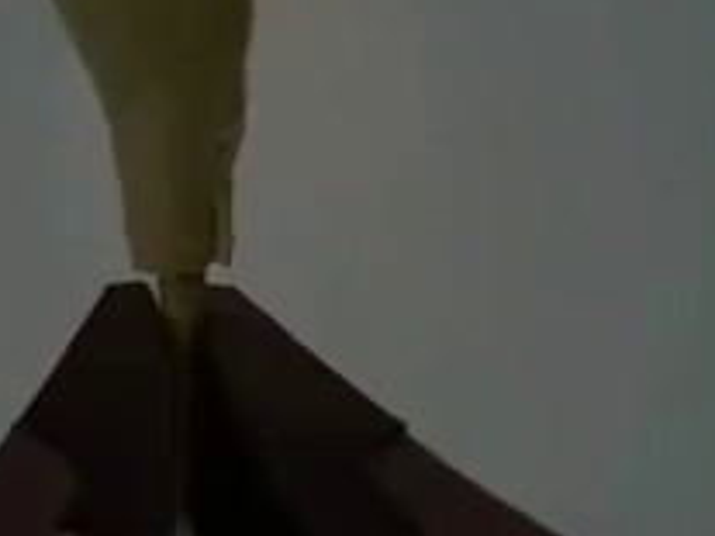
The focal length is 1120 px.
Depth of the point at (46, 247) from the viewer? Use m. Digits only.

0.429

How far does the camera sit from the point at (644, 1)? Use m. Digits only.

0.420

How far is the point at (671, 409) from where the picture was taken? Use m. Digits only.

0.357

